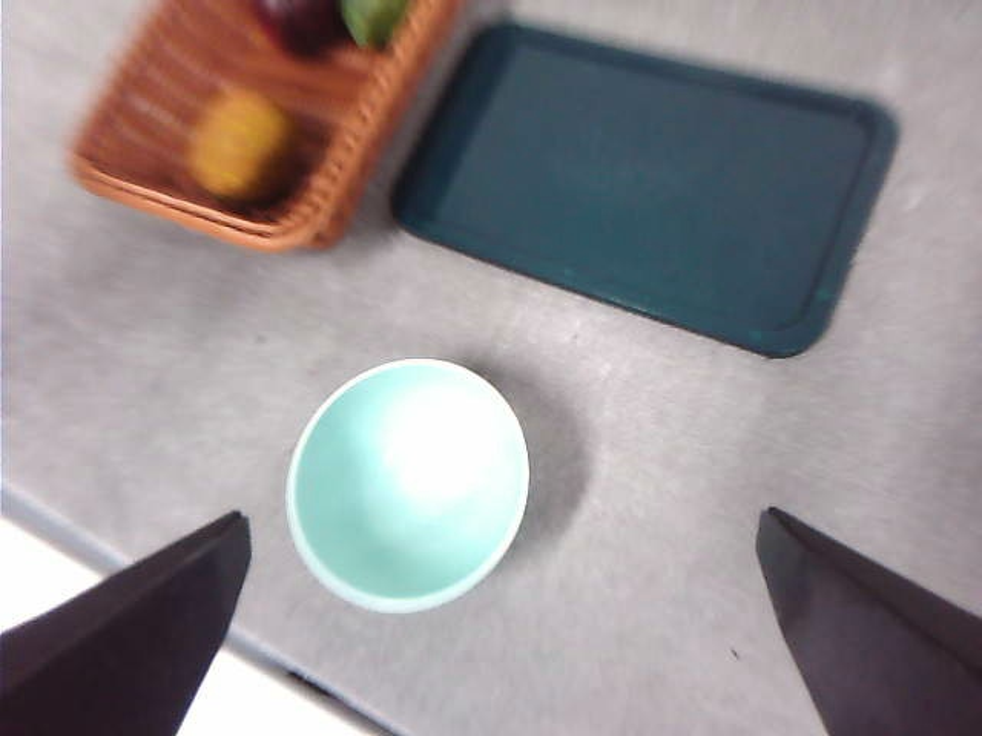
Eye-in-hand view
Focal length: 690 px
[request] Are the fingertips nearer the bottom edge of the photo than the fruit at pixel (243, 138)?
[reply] Yes.
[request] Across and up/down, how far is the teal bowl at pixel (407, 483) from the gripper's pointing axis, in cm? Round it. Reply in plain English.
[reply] The in-plane displacement from the gripper axis to the teal bowl at pixel (407, 483) amounts to 5 cm left and 13 cm down.
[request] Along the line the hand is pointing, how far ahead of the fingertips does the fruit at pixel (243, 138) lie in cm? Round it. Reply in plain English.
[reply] Around 34 cm forward.
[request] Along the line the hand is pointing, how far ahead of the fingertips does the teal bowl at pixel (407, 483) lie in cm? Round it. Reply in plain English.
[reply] Around 23 cm forward.
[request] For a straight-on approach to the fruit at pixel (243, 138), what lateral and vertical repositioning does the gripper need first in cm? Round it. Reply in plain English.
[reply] 16 cm left and 5 cm up in the gripper's own frame.
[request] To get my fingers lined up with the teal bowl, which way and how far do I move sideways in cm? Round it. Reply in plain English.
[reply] About 5 cm left, I think.
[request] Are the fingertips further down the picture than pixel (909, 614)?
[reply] No.
